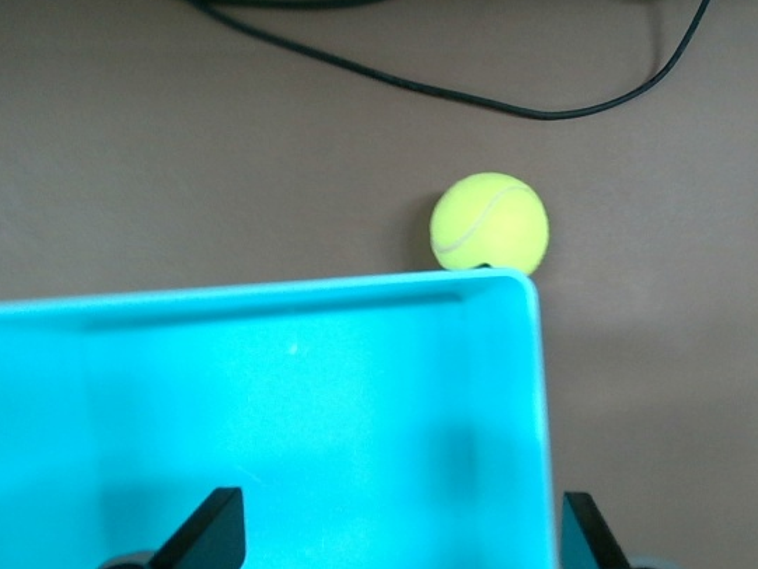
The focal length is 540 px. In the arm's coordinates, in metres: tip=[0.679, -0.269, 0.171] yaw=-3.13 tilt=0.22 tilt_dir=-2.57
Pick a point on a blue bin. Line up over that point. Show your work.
Blue bin: at (370, 408)
Where the gripper would land: (371, 404)
Error right in the image ≈ -0.001 m
Error up in the image ≈ -0.003 m
Image right, in the arm's axes = (cos(yaw), sin(yaw)) = (cos(-3.13), sin(-3.13)) = (-1.000, -0.012)
Image up, in the arm's axes = (-sin(yaw), cos(yaw)) = (0.012, -1.000)
Move = error right × image right + error up × image up = -0.001 × (-1.000, -0.012) + (-0.003) × (0.012, -1.000) = (0.001, 0.003) m
New position = tip + move = (0.679, -0.269) + (0.001, 0.003) = (0.680, -0.266) m
Distance to move = √(0.001² + 0.003²) = 0.003 m
Lined up to begin with (within 0.02 m)? 0.003 < 0.02, so yes
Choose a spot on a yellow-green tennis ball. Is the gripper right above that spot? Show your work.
Yellow-green tennis ball: at (488, 220)
Where the gripper would land: (371, 404)
Error right in the image ≈ 0.062 m
Error up in the image ≈ 0.105 m
Image right, in the arm's axes = (cos(yaw), sin(yaw)) = (cos(-3.13), sin(-3.13)) = (-1.000, -0.012)
Image up, in the arm's axes = (-sin(yaw), cos(yaw)) = (0.012, -1.000)
Move = error right × image right + error up × image up = 0.062 × (-1.000, -0.012) + 0.105 × (0.012, -1.000) = (-0.061, -0.106) m
New position = tip + move = (0.679, -0.269) + (-0.061, -0.106) = (0.618, -0.375) m
Distance to move = √((-0.061)² + (-0.106)²) = 0.122 m
Lined up (within 0.02 m)? 0.122 ≥ 0.02, so no
